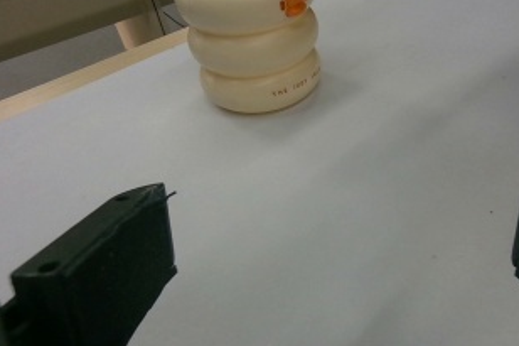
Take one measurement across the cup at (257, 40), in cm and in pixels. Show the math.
True size ~ 9.5 cm
Endpoints: (187, 40), (315, 40)
Size in pixels = 315 - 187 = 128 px
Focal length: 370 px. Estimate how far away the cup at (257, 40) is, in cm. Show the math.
Depth = focal length * true size / size in pixels = 370 * 9.5 / 128 = 27.5 cm
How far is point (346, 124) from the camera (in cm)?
28.2
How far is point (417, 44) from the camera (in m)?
0.367
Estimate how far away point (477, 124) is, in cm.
26.9
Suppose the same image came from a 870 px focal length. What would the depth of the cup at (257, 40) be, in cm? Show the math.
Depth = focal length * true size / size in pixels = 870 * 9.5 / 128 = 64.6 cm
